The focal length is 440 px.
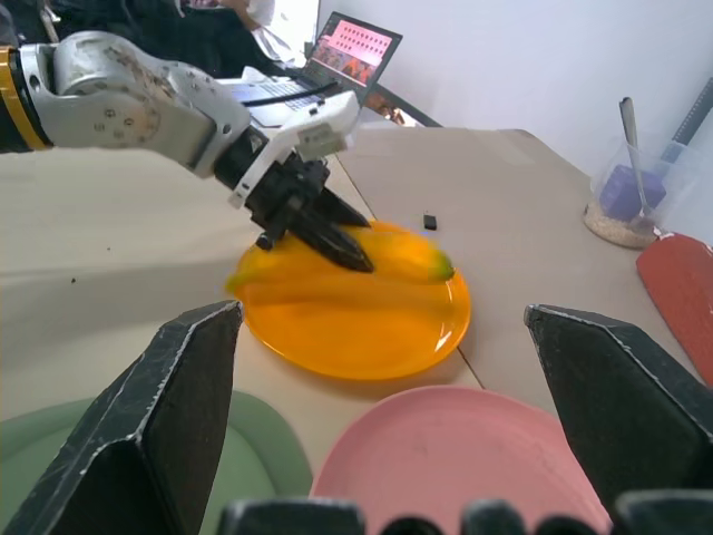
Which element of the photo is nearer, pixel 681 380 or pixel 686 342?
pixel 681 380

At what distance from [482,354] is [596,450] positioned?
299 mm

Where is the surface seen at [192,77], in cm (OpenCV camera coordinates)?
(-11.2, -13.3, 30.9)

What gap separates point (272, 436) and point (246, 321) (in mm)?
89

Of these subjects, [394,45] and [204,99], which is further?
[394,45]

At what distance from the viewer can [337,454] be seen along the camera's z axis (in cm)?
25.7

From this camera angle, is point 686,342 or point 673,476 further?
point 686,342

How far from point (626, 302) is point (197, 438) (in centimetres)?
50.8

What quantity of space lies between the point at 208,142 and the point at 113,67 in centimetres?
7.4

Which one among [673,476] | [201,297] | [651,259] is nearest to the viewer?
[673,476]

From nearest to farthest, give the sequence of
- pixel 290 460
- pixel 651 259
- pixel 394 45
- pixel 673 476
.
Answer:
1. pixel 673 476
2. pixel 290 460
3. pixel 651 259
4. pixel 394 45

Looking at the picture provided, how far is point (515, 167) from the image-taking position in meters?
0.692

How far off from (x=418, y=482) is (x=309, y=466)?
0.066 meters

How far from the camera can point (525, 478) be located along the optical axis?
0.275 m

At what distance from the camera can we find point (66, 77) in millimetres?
256

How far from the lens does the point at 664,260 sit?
45.1 cm

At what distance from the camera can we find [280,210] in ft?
1.083

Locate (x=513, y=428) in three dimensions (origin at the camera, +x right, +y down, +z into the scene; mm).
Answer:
(109, 109, 295)

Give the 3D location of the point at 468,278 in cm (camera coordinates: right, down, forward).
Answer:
(11.7, 1.1, 43.9)

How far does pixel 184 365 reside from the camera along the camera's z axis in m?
0.069

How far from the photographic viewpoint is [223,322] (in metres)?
0.089

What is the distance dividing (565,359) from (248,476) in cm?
21.7

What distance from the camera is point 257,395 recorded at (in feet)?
0.975
